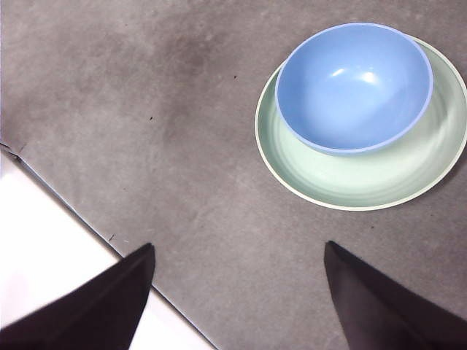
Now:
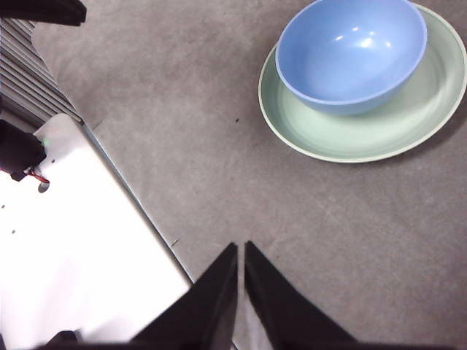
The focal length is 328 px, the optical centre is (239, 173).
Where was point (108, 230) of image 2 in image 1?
[48, 241]
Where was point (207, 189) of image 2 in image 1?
[134, 183]
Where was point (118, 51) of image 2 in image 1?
[32, 75]
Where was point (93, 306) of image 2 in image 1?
hidden
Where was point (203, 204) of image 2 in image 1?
[132, 198]
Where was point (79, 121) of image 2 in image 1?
[4, 148]
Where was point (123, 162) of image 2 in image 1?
[52, 176]
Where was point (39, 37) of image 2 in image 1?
out of view
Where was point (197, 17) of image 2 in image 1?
[101, 31]
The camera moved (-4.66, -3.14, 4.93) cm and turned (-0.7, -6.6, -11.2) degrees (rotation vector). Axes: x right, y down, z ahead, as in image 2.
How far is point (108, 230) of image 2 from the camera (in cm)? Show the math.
Same point in image 1: (48, 241)
Lens distortion: small
With the camera's turn undone = (48, 241) rotated by (0.7, 6.6, 11.2) degrees = (87, 200)
Disparity in y = 200 − 230 = -30 px
Pixels from centre = 200 − 173 = 27 px
Depth = (focal length × move down − pixels from centre × move ahead) ÷ disparity = (328 × (-3.14) − 27 × 4.93) ÷ (-30) = (-1029.92 − 133.11) ÷ (-30) = -1163.03 ÷ (-30) = 38.8 cm
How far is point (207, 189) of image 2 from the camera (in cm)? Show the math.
Same point in image 1: (134, 183)
Lens distortion: small
With the camera's turn undone = (134, 183) rotated by (0.7, 6.6, 11.2) degrees = (175, 162)
Disparity in x = 175 − 207 = -32 px
Pixels from centre = 175 − 239 = -64 px
Depth = (focal length × move right − pixels from centre × move ahead) ÷ disparity = (328 × (-4.66) − (-64) × 4.93) ÷ (-32) = (-1528.48 − (-315.52)) ÷ (-32) = -1212.96 ÷ (-32) = 37.9 cm
